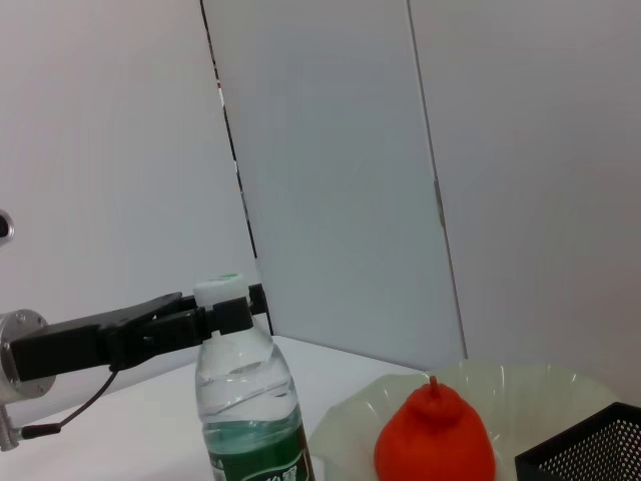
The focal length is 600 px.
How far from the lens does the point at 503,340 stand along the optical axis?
0.583m

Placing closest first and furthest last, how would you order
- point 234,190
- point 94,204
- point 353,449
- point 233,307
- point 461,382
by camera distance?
point 233,307
point 353,449
point 461,382
point 94,204
point 234,190

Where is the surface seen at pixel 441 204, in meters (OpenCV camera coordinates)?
(0.113, -0.037, 0.605)

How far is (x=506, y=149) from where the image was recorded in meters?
0.530

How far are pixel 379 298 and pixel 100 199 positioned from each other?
1.292 ft

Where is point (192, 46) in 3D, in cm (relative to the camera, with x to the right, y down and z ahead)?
(-19.3, -28.1, 87.8)

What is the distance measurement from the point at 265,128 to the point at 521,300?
435 mm

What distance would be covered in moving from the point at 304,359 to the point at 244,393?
44.1 cm

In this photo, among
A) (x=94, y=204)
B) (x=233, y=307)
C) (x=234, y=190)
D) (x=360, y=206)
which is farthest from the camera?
(x=234, y=190)

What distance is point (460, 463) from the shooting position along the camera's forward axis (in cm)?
41.2

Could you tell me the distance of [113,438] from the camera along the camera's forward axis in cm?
65.4

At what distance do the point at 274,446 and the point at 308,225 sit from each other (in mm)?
467

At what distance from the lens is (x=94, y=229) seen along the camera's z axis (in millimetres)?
808

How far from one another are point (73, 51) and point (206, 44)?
18.7 cm

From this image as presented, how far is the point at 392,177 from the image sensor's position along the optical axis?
65.3 centimetres

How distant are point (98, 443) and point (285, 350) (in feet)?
0.931

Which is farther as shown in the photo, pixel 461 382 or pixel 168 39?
pixel 168 39

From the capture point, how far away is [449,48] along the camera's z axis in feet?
1.819

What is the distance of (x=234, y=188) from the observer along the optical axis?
0.919m

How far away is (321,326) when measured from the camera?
0.838 metres

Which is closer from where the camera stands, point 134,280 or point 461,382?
point 461,382

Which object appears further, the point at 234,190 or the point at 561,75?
the point at 234,190

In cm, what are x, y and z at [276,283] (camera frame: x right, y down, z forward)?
(-7.6, 6.1, 90.9)
